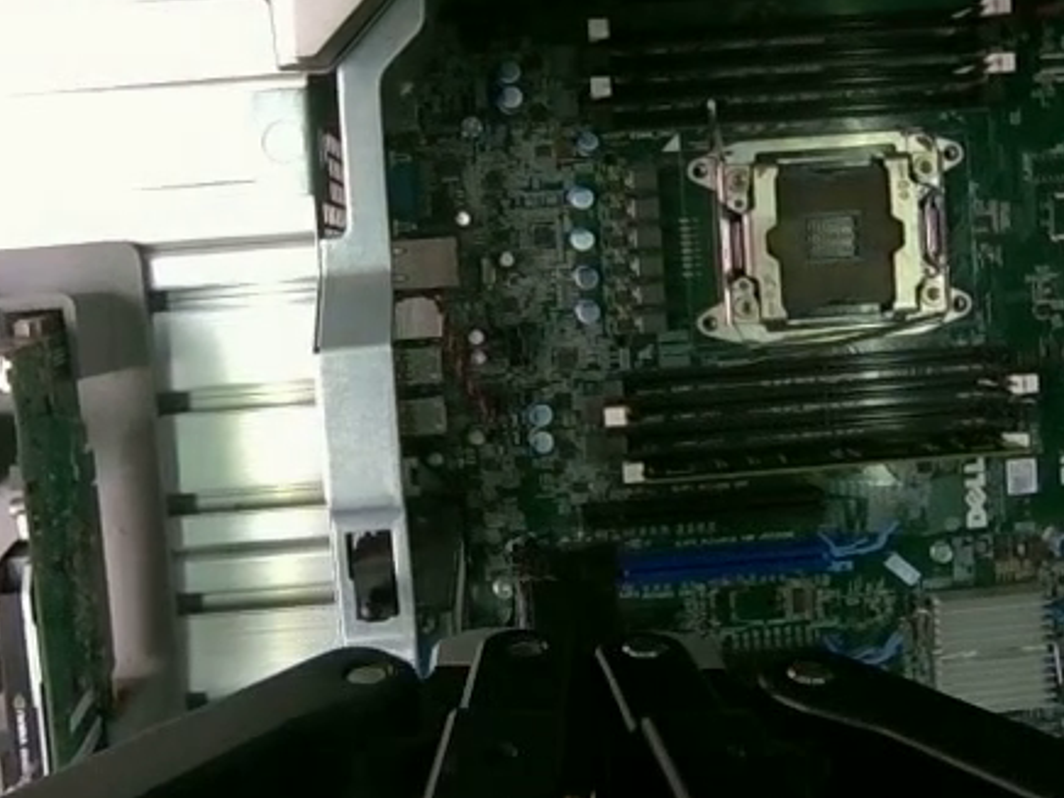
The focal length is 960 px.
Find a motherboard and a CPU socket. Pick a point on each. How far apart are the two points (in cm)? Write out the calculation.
Motherboard: at (801, 298), depth: about 35.3 cm
CPU socket: at (835, 215), depth: about 35.2 cm
Offset across the image: about 3.3 cm
Depth offset = 35.3 - 35.2 = 0.1 cm
Total distance = sqrt(offset across the image^2 + depth offset^2) = sqrt(3.3^2 + 0.1^2) = 3.3 cm
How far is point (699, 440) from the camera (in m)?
0.352
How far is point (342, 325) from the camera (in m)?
0.208
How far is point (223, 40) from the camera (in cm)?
36.6
